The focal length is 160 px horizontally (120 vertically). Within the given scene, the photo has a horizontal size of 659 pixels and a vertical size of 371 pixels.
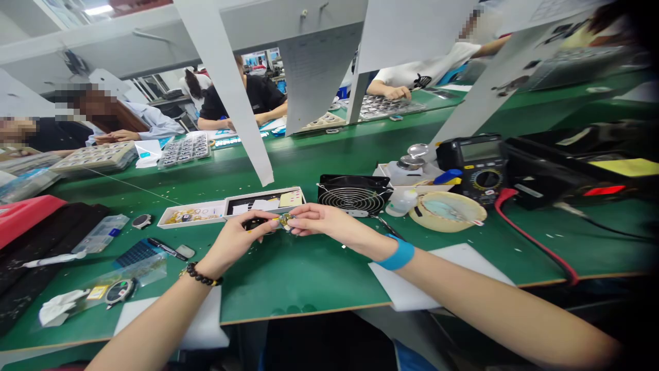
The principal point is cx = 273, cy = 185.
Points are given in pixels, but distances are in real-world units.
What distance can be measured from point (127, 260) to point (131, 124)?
986 millimetres

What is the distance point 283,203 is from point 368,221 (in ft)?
0.64

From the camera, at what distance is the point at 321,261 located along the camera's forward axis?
29.7 cm

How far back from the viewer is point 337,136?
2.394 ft

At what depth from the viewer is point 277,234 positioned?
356mm

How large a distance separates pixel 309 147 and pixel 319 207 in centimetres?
53.6

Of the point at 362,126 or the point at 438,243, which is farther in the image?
the point at 362,126

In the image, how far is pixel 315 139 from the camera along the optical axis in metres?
0.73

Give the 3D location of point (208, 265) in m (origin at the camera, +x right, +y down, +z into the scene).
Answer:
(-0.096, 0.157, 0.237)

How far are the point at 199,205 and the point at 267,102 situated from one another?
0.85 metres

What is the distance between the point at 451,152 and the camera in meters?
0.31

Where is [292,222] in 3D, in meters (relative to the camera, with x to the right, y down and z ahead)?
(0.032, 0.083, 0.271)

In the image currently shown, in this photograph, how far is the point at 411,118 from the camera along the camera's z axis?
694 mm

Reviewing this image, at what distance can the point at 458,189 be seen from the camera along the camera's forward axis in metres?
0.32

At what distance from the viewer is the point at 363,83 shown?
0.58 meters

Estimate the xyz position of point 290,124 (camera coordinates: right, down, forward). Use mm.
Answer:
(47, -220, 438)

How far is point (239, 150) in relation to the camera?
73.8cm

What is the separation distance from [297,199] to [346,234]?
182 millimetres

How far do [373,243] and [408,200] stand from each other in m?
0.15

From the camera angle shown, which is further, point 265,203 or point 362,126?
point 362,126
